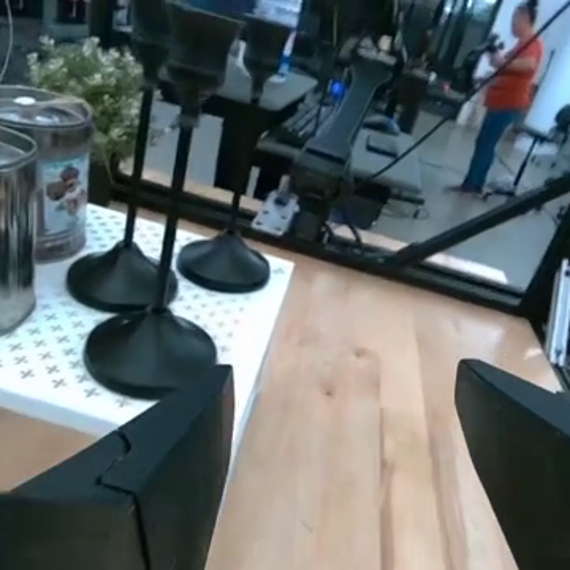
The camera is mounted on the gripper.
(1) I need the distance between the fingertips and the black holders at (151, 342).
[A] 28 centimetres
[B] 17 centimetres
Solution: B
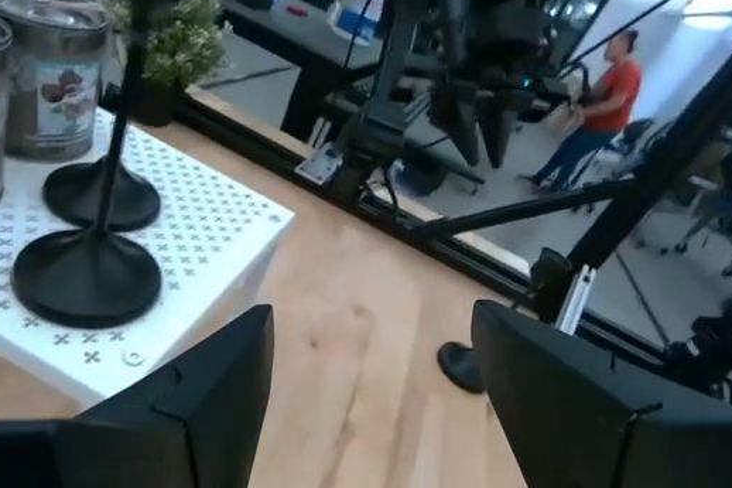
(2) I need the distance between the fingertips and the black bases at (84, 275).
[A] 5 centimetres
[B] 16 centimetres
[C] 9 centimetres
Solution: B
